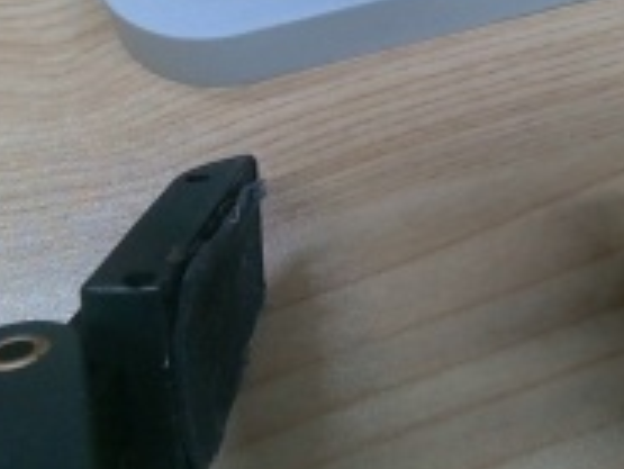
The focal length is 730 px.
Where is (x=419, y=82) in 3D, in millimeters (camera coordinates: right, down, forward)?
(19, -26, 124)

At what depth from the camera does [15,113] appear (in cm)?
12.9

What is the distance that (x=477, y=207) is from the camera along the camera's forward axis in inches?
4.45

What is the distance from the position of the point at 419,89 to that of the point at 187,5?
41mm

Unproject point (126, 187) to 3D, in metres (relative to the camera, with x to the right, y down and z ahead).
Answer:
(-0.029, -0.008, 0.121)

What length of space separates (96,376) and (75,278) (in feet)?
0.155

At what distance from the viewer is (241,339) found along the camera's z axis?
0.092 metres

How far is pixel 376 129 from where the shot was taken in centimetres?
12.1

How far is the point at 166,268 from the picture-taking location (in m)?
0.071

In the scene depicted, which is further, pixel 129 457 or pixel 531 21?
pixel 531 21

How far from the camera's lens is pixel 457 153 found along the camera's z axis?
117 millimetres

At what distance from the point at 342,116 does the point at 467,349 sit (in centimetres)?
4.4

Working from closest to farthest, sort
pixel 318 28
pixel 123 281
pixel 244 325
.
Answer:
pixel 123 281 < pixel 244 325 < pixel 318 28

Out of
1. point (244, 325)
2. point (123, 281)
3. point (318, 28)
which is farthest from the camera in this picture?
point (318, 28)

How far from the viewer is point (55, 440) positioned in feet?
0.193

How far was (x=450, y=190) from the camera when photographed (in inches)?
4.52

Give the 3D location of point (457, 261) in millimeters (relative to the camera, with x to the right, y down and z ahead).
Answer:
(22, 4, 110)

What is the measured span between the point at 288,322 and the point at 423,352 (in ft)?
0.065

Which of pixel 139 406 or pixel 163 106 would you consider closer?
pixel 139 406

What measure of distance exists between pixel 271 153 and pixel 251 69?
1.6cm

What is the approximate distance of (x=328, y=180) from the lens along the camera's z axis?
118 millimetres

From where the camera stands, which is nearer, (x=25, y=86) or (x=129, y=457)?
(x=129, y=457)

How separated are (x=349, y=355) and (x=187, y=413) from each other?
3.7 cm
